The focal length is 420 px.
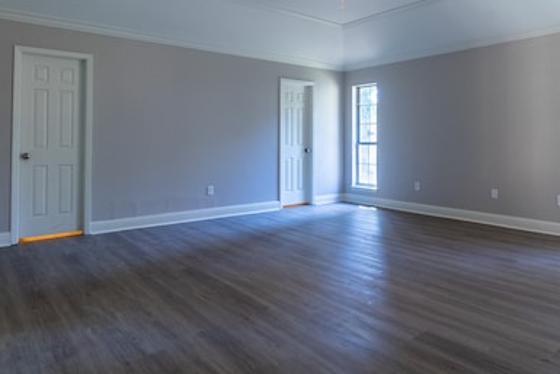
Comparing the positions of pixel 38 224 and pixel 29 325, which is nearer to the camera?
pixel 29 325

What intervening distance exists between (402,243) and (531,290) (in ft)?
5.22

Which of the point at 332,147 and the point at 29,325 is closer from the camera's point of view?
the point at 29,325

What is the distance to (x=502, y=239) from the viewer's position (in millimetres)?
4555

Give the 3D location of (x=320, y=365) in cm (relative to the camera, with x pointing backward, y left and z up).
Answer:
(-222, -22, -89)

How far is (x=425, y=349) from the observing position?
2297mm

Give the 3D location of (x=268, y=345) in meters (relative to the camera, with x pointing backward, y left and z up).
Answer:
(-2.46, 0.04, -0.86)

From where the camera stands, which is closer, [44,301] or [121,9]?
[44,301]

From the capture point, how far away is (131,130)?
548 cm

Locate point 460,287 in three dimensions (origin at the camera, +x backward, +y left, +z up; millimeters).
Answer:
(-3171, -1395, -765)

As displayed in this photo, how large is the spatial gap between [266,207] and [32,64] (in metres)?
3.54

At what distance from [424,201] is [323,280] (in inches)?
132

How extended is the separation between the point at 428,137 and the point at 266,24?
287 cm

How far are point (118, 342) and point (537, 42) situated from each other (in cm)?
521

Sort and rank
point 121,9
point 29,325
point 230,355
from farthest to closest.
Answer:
1. point 121,9
2. point 29,325
3. point 230,355

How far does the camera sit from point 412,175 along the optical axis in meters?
6.35

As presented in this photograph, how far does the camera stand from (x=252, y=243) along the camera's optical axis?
4.75 meters

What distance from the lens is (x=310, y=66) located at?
6.94 m

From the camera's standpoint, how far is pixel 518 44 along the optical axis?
4.79m

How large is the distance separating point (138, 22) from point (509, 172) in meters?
4.99

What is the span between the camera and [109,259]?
4309 mm

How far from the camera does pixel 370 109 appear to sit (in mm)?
7161

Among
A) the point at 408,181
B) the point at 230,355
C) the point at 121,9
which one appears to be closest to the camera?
the point at 230,355
